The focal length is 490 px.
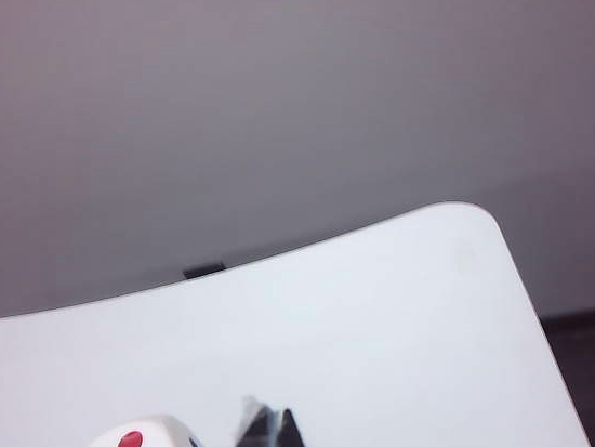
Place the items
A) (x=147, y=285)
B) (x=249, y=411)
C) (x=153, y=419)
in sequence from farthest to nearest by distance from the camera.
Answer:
(x=147, y=285) → (x=249, y=411) → (x=153, y=419)

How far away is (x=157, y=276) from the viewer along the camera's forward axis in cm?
102.7

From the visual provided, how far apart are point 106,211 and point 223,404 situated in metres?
0.626

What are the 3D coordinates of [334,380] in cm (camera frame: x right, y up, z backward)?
(2.8, -11.9, -37.3)

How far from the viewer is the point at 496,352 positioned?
1.127 ft

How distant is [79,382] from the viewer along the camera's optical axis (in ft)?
1.545

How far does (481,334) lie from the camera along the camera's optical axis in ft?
1.172

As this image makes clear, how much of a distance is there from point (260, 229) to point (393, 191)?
257 millimetres

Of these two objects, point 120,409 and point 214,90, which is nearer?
point 120,409

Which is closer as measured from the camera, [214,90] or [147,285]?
[214,90]

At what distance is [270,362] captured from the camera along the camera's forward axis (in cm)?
40.9

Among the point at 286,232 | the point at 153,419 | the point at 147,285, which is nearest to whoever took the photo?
the point at 153,419

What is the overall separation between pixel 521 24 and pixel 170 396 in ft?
2.028

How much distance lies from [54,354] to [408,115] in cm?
55.9

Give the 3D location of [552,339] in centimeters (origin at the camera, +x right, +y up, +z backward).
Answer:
(58.9, -26.8, -111.4)

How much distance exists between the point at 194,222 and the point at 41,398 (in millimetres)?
480

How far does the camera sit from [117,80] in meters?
0.753

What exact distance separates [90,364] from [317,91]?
0.472 m

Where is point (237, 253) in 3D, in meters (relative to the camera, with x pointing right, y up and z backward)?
(-0.117, -0.059, -0.964)

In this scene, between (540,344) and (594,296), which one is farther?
(594,296)

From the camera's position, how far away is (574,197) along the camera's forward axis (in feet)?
2.667

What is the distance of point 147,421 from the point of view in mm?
300

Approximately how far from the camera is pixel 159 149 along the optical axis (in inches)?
32.43
